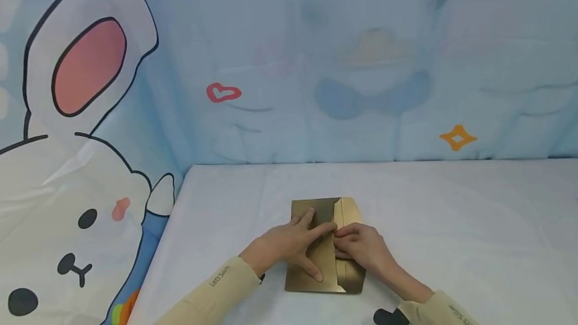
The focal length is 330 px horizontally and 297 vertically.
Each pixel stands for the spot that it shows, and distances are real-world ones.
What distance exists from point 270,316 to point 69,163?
0.44 metres

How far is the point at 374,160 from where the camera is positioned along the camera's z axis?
81.8cm

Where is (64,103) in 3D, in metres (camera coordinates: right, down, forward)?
(-0.341, -0.100, 0.465)

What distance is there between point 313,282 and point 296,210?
0.591 ft

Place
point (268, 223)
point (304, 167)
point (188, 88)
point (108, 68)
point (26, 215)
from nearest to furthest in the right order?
point (26, 215), point (108, 68), point (188, 88), point (268, 223), point (304, 167)

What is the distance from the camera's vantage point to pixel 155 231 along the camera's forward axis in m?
0.72

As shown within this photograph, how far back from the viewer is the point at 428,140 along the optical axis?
0.75 metres

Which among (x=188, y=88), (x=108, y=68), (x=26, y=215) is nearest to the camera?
(x=26, y=215)

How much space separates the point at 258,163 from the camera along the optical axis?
85.2 cm

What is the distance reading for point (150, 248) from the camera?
691 millimetres

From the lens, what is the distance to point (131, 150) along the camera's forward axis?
1.981ft

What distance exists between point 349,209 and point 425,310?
258mm

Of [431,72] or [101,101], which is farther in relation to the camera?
[431,72]

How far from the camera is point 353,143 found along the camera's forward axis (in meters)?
0.78

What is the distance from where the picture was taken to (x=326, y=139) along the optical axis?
76.4 centimetres

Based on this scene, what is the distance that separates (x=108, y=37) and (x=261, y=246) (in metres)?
0.46

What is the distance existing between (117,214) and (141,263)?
13.9 centimetres

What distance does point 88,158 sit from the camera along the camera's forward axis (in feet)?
1.66

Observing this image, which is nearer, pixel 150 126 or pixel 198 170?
pixel 150 126

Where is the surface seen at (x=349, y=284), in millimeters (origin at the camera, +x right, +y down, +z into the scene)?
(109, 245, 615)

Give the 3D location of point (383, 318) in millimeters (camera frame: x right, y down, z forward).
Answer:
(143, 267, 529)

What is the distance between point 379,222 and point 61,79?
0.66 metres
